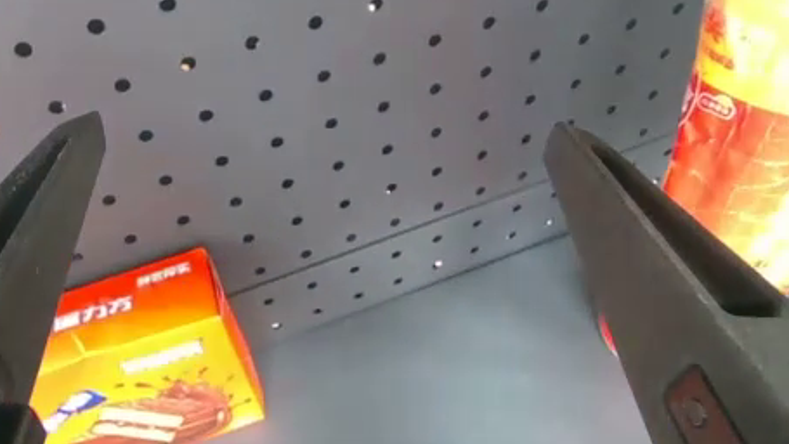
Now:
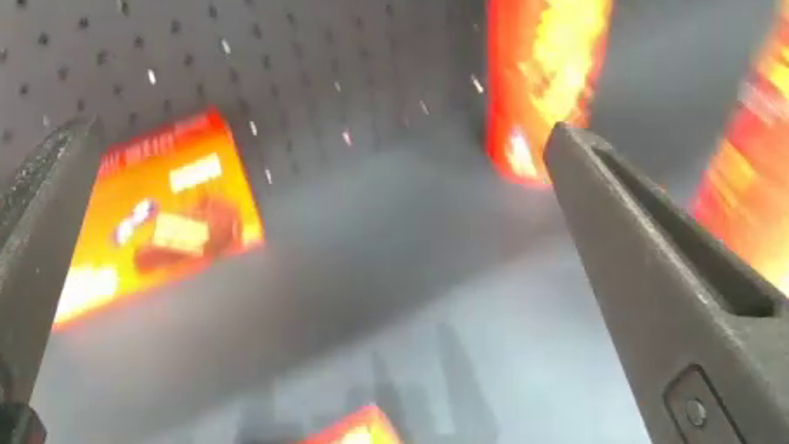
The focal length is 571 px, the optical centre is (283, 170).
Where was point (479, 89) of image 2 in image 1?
hidden
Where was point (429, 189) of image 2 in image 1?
[511, 375]
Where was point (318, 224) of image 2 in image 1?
[343, 411]
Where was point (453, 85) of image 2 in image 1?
[552, 210]
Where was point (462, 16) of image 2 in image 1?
[582, 123]
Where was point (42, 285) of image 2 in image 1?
on the gripper
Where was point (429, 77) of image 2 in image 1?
[521, 200]
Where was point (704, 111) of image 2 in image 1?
out of view
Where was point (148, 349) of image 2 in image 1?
out of view
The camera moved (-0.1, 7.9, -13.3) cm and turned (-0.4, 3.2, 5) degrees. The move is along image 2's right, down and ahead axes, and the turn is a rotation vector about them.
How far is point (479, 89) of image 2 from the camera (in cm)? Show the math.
Match in image 1: hidden, so can't triangulate
Depth ≈ 49.2 cm
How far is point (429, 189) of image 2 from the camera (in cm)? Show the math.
Match in image 1: (511, 375)
Lens distortion: small
Corrected for the turn = (511, 375) rotated by (0.4, -3.2, -5) degrees = (491, 347)
Parallax in y = 347 - 189 = 158 px
Pixels from centre = 347 - 170 = 177 px
Depth = (focal length * move down - pixels from centre * move ahead) / parallax = (571 * 7.9 - 177 * (-13.3)) / 158 = (4510.9 - (-2354.1)) / 158 = 6865 / 158 = 43.4 cm
